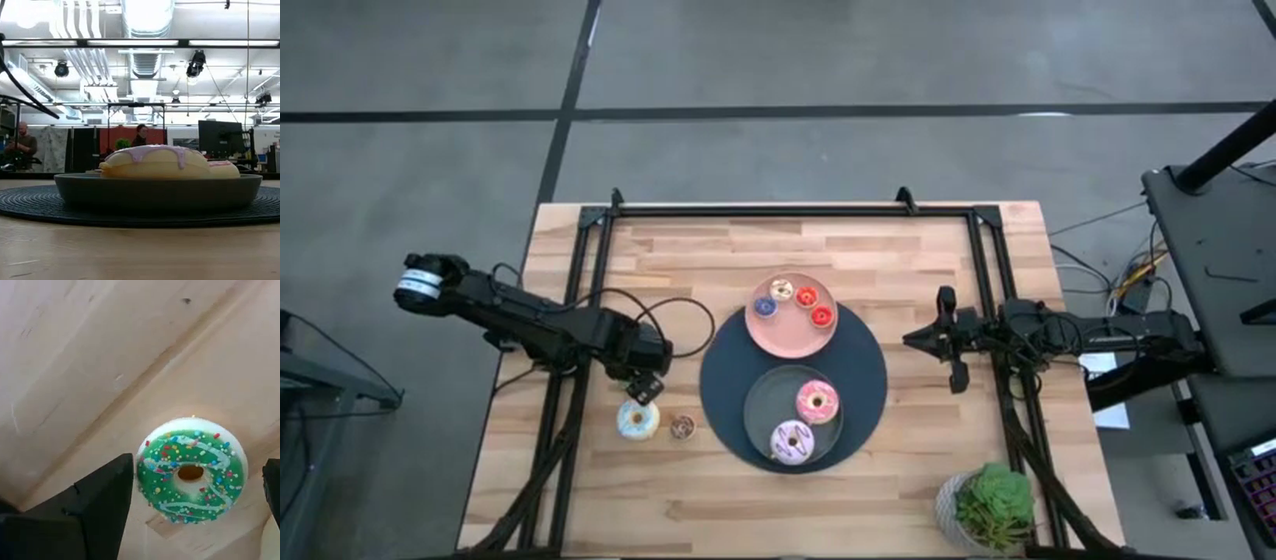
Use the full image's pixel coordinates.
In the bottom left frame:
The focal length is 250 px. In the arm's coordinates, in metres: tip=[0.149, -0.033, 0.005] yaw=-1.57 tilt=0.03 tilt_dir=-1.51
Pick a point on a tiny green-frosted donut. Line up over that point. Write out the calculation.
Tiny green-frosted donut: at (191, 470)
Going straight down, the gripper lands at: (201, 466)
Error right in the image ≈ -0.004 m
Error up in the image ≈ -0.007 m
Image right, in the arm's axes = (cos(yaw), sin(yaw)) = (cos(-1.57), sin(-1.57)) = (0.001, -1.000)
Image up, in the arm's axes = (-sin(yaw), cos(yaw)) = (1.000, 0.001)
Move = error right · image right + error up · image up = -0.004 · (0.001, -1.000) + (-0.007) · (1.000, 0.001) = (-0.007, 0.004) m
New position = tip + move = (0.149, -0.033) + (-0.007, 0.004) = (0.142, -0.029) m
Length of the move = √((-0.007)² + 0.004²) = 0.008 m
Lined up before the move (within 0.02 m)? 0.008 < 0.02, so yes
